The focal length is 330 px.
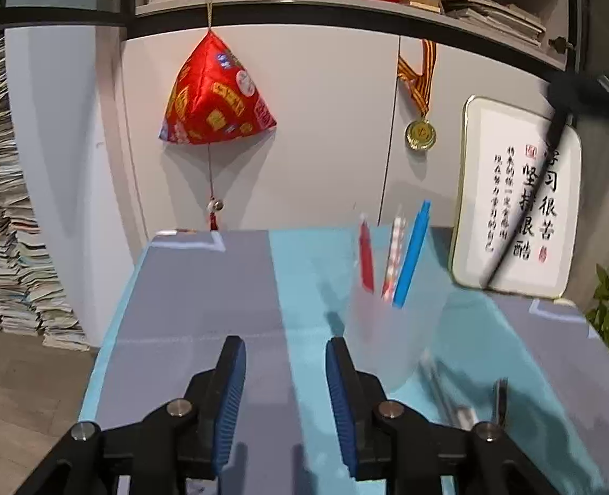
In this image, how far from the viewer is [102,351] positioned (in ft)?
0.839

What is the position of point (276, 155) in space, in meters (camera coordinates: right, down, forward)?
(-0.052, -0.178, 0.614)

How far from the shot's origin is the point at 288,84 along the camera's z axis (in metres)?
0.540

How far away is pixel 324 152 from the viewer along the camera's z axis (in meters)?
0.620

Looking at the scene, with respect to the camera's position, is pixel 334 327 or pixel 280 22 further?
pixel 280 22

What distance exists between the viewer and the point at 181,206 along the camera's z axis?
0.647 m

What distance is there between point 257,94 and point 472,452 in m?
0.541

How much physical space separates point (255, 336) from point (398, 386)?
0.138m

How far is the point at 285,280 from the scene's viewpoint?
36.9 cm

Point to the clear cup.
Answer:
[385,325]

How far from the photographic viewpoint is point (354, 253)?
422 millimetres

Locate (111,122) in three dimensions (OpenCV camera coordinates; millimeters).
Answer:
(-358, -241, 504)

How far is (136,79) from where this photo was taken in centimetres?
49.1

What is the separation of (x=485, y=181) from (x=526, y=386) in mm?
240

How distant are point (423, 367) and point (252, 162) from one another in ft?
1.601

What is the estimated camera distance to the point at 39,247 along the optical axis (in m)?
0.672

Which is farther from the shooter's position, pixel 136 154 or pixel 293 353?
pixel 136 154

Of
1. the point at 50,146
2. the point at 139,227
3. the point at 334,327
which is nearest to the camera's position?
the point at 334,327
